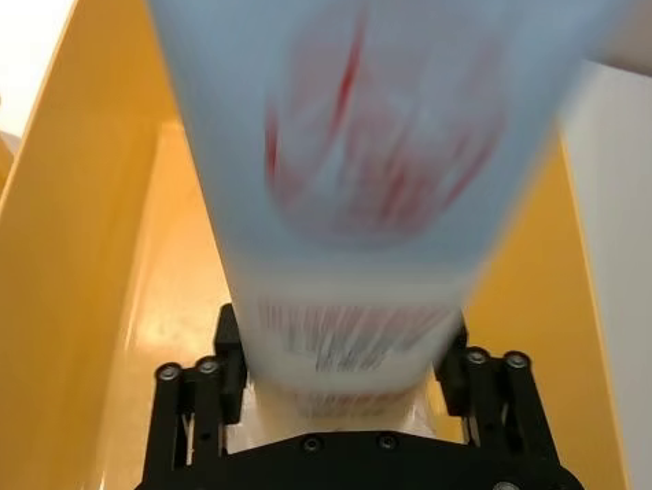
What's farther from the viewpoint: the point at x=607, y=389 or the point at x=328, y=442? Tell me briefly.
That would be the point at x=607, y=389.
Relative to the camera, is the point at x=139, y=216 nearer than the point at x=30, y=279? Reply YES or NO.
NO
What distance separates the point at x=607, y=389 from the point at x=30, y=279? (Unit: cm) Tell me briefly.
That's roughly 20.6 cm.
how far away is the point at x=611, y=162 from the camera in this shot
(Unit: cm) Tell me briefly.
It's 38.2 cm away.
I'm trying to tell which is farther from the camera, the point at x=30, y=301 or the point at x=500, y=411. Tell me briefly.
The point at x=30, y=301 sits farther back.
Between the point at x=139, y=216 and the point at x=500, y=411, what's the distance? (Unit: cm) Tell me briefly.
Straight line: 22.3 cm.
